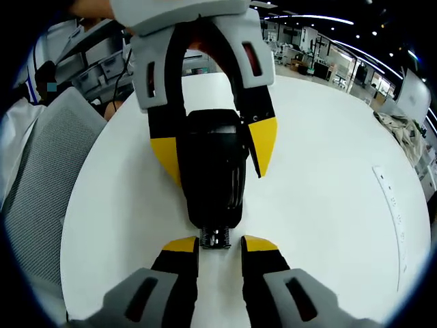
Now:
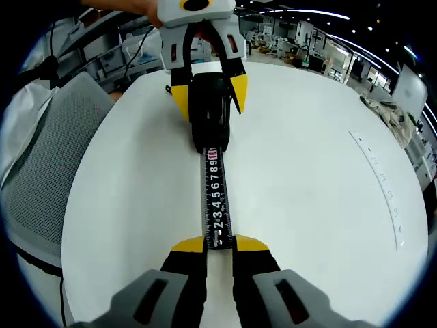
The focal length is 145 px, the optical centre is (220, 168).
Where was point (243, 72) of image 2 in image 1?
[270, 114]
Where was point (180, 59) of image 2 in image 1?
[161, 90]
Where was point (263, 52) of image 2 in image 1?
hidden
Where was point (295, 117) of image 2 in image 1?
[320, 159]
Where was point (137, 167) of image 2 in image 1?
[125, 234]
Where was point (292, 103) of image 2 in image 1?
[315, 135]
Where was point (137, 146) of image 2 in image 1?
[124, 201]
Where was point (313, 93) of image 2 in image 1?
[333, 116]
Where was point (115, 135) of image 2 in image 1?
[100, 176]
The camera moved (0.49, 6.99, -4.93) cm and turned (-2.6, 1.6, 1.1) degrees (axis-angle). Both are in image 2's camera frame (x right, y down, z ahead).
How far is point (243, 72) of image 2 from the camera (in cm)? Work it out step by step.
In image 1: (270, 114)
Lens distortion: too large to triangulate
Estimated depth ≈ 13.6 cm
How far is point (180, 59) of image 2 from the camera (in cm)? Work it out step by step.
In image 1: (161, 90)
Lens distortion: too large to triangulate
Estimated depth ≈ 12.3 cm
